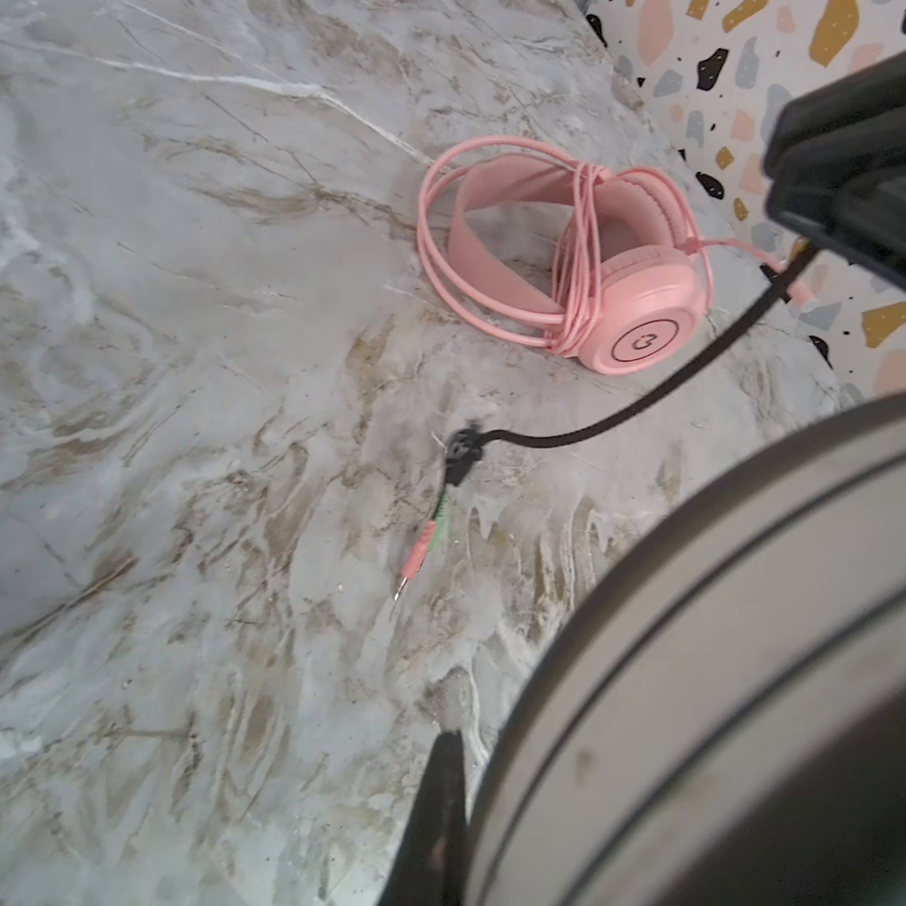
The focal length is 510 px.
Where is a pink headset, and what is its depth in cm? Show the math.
Location: (626, 306)
Edge pixels: (558, 354), (620, 173)
Span in pixels = √((620 − 558)² + (354 − 173)²) = 191 px
Actual span ≈ 14.3 cm
Depth = focal length × actual span / span in pixels = 510 × 14.3 / 191 = 38.2 cm
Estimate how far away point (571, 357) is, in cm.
42.2
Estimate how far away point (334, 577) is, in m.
0.29
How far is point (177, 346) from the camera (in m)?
0.29
